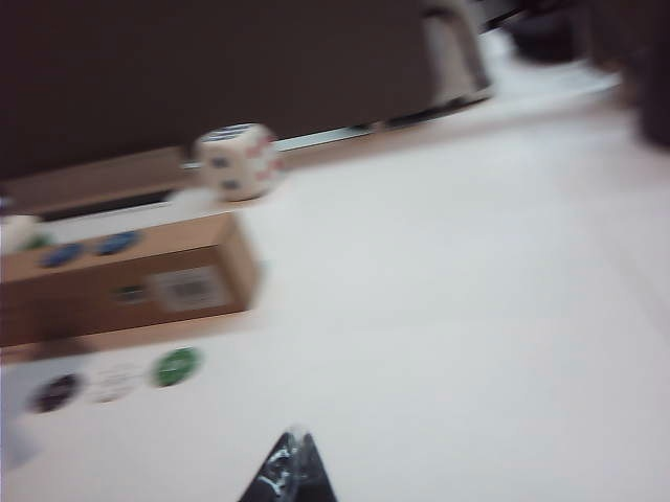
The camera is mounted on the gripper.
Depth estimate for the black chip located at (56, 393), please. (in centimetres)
38 cm

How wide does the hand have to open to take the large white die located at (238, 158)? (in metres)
0.11 m

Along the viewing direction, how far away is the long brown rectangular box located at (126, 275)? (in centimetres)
40 cm

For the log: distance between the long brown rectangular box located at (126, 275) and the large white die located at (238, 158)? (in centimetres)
25 cm

